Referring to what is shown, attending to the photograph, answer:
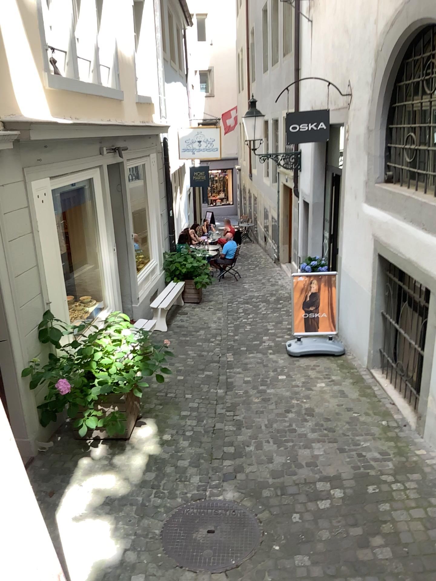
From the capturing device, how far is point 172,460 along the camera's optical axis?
4297 mm

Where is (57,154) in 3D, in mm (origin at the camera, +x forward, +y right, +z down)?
(4777, -1600, -1328)

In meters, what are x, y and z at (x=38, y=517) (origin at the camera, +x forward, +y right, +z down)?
(2.37, -0.88, 1.12)

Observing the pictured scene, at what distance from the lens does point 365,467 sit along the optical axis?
400cm

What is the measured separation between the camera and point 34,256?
430cm

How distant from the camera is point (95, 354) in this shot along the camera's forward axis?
4.38 metres

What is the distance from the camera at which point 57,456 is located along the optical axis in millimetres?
4277

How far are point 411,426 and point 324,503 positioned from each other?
1.33m

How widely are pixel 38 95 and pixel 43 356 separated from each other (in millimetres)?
2403

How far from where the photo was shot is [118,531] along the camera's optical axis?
3.48 m

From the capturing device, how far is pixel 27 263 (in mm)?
4156

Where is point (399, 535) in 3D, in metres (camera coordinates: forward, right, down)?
(3.23, 1.21, 1.65)

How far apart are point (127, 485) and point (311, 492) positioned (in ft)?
4.86

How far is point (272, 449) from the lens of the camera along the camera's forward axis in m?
4.42

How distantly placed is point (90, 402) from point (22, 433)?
64cm

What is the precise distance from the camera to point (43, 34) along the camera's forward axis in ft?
15.0

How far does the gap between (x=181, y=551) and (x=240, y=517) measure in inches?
20.4
